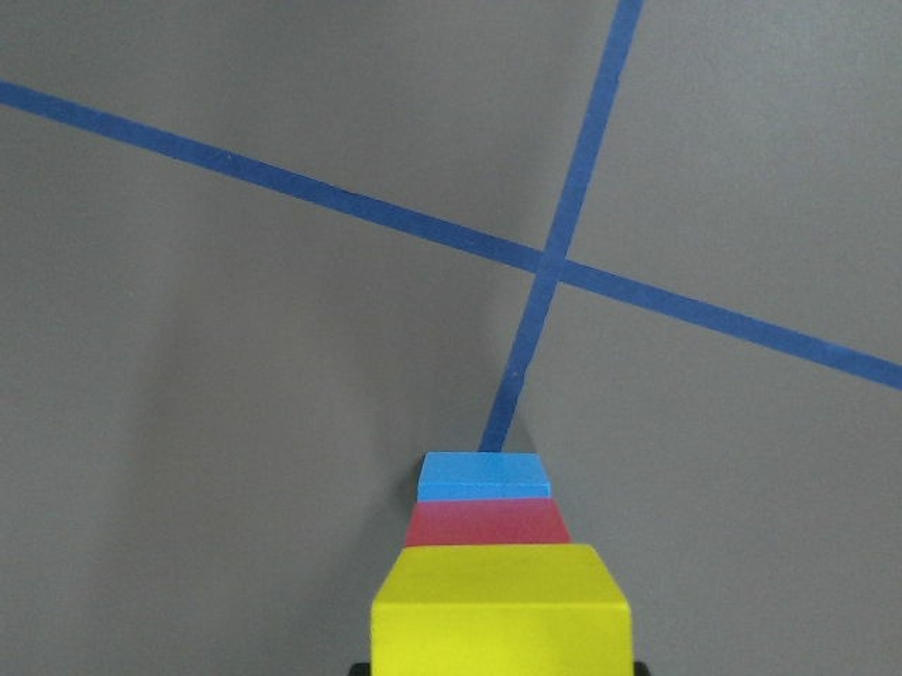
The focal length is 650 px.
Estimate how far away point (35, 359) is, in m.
0.290
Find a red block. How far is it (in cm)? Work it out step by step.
Pixel: (512, 520)
Opposite edges: (410, 523), (562, 520)
Apparent size = sqrt((562 - 410)^2 + (523 - 520)^2) = 152 px
Real size ≈ 4.9 cm
Distance from the camera = focal length * real size / apparent size = 650 * 4.9 / 152 = 21.0 cm
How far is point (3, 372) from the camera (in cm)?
29.1
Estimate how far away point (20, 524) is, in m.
0.296
